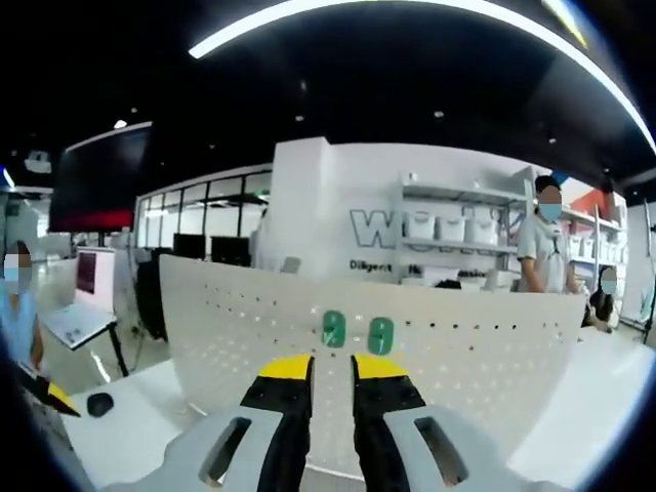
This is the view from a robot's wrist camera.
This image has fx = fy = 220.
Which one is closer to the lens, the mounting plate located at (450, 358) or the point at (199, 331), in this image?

The mounting plate located at (450, 358).

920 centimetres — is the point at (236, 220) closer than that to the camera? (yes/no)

Yes.

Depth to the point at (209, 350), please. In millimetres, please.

Approx. 296 millimetres.

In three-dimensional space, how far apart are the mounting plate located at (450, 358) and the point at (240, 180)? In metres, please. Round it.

Approx. 4.32 metres.

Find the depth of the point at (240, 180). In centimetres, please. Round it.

Approx. 377 centimetres.

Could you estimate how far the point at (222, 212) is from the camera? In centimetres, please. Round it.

Approx. 390 centimetres.

